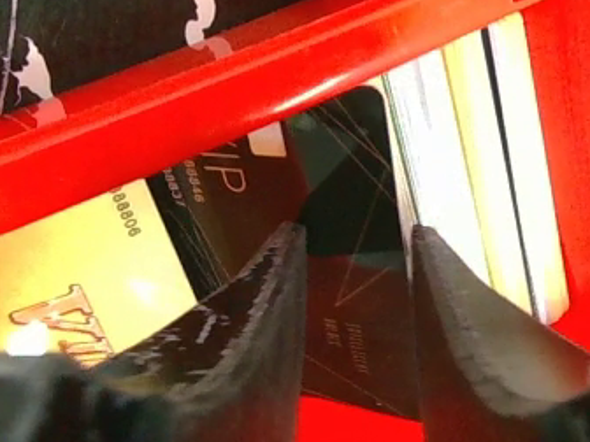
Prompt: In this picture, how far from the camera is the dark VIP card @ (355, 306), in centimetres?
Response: 14.4 cm

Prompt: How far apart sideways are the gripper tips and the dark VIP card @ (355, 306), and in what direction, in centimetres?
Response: left by 0.1 cm

